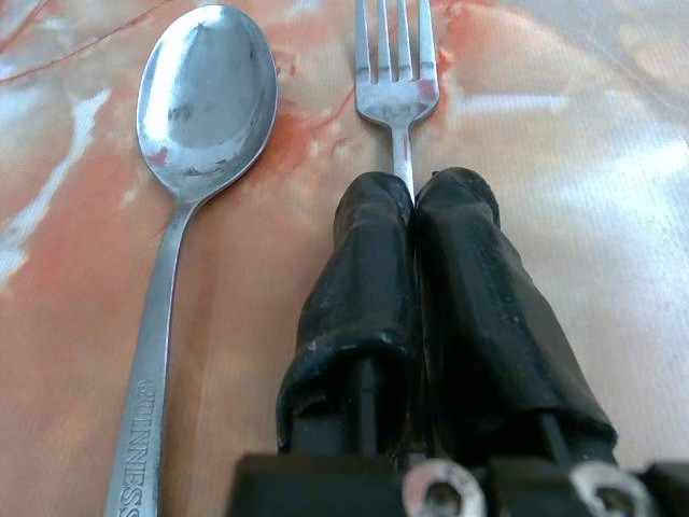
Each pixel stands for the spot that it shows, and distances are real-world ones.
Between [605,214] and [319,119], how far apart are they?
7.8cm

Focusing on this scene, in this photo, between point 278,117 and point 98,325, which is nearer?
point 98,325

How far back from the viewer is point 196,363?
9.4 centimetres

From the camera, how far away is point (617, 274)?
0.300 ft

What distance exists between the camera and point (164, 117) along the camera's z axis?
12.4 centimetres

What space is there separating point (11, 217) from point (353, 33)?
115mm

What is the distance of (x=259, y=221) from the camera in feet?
0.361

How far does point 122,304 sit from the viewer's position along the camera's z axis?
0.344ft

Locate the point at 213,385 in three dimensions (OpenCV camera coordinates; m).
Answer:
(-0.027, 0.027, 0.091)

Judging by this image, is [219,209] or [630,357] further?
[219,209]

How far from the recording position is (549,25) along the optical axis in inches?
4.93

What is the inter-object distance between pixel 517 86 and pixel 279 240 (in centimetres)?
8.0

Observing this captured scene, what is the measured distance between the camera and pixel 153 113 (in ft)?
0.408

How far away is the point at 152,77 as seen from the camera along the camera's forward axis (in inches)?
4.96

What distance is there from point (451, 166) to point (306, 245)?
42 millimetres

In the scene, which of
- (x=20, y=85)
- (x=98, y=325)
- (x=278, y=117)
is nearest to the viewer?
(x=98, y=325)

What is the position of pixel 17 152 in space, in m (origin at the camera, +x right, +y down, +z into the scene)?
(-0.101, -0.033, 0.134)

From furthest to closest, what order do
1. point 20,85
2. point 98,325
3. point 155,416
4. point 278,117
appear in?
1. point 20,85
2. point 278,117
3. point 98,325
4. point 155,416

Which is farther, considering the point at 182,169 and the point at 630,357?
the point at 182,169

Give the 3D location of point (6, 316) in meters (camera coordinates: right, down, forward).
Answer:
(-0.082, 0.015, 0.106)

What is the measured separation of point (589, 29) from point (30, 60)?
0.617 ft

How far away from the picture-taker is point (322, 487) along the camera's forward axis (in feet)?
0.176

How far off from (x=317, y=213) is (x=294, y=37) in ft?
0.218
